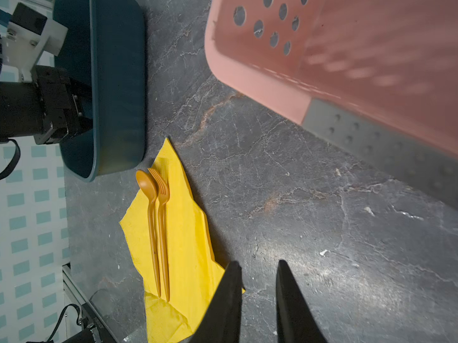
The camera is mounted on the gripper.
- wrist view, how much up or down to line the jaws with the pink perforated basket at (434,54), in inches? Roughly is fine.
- up 3in
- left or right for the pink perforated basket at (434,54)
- right
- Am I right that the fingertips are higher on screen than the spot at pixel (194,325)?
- yes
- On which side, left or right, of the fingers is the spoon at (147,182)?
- left
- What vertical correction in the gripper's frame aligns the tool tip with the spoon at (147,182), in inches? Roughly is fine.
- down 3in
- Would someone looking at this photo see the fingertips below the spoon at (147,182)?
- yes
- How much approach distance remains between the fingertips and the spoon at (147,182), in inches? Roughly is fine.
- 7in
